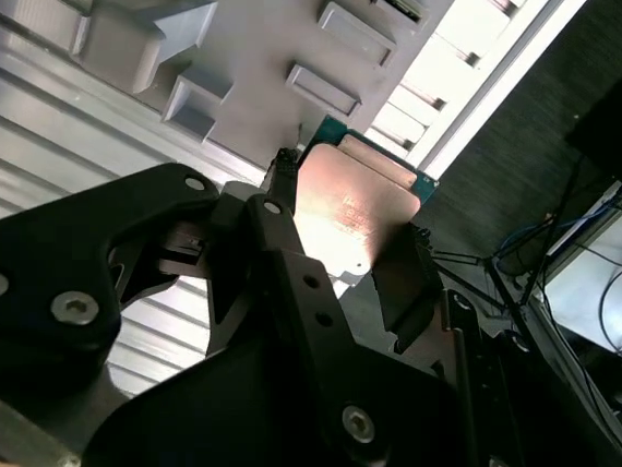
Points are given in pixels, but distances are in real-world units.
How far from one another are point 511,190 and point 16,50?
49.60 inches

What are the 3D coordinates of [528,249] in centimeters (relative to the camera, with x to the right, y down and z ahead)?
(66.6, 4.9, 131.2)

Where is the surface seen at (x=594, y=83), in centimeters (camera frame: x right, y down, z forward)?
(73.2, -38.8, 110.7)

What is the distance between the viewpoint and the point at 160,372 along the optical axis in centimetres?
51.5

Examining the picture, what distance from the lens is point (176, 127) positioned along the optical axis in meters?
0.312

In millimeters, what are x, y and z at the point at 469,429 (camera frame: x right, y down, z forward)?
(27, 33, 72)

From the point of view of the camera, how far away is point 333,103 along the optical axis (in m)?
0.328

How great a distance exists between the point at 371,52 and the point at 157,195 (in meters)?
0.257

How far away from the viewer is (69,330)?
0.060 metres

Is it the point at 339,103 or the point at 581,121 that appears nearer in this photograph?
the point at 339,103

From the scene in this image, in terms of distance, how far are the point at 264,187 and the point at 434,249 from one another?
1347 millimetres

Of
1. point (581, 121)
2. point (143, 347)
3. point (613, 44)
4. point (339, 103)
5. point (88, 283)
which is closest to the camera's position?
point (88, 283)

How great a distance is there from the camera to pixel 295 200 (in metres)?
0.120

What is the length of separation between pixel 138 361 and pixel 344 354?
1.635ft

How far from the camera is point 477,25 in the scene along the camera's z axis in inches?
12.28

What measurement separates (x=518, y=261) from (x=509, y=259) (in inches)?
1.41

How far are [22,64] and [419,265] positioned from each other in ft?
1.162

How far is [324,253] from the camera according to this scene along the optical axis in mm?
155

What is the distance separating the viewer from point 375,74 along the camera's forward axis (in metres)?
0.324

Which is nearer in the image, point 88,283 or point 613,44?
point 88,283

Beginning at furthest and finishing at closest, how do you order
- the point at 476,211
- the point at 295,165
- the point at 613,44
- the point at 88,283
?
the point at 476,211 > the point at 613,44 > the point at 295,165 > the point at 88,283

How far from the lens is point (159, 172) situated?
102mm

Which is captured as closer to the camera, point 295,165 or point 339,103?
point 295,165
